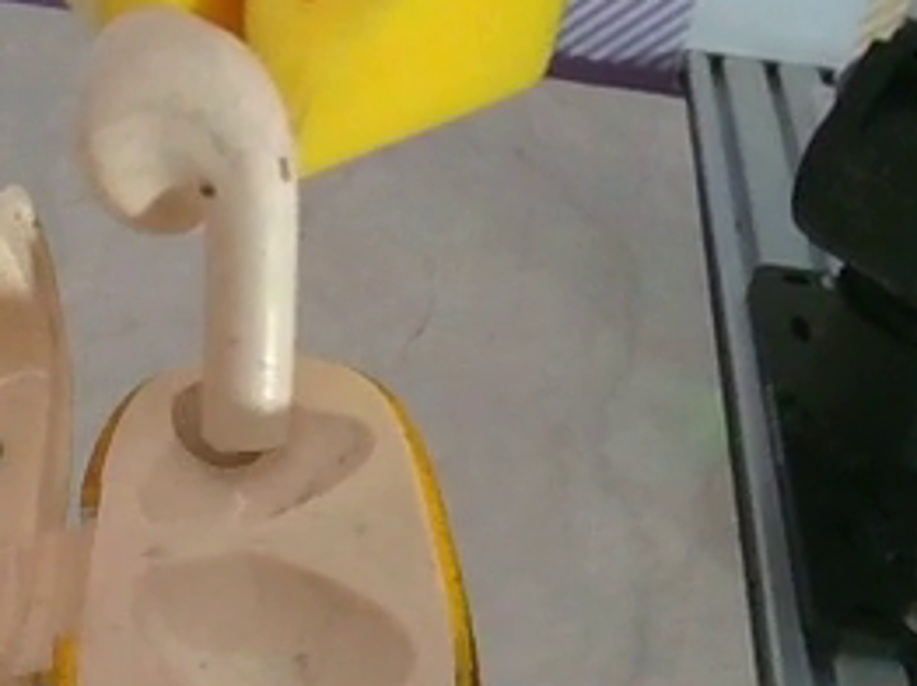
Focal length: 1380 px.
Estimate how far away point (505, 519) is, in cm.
45.9
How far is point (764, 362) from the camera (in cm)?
52.6
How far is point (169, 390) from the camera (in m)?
0.098
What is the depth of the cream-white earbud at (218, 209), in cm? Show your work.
Real size ≈ 2.6 cm
Opposite edges: (125, 15), (293, 365)
Size in pixels = √((293 - 125)² + (365 - 15)²) = 388 px
Distance from the camera = focal length × real size / size in pixels = 1380 × 2.6 / 388 = 9.2 cm
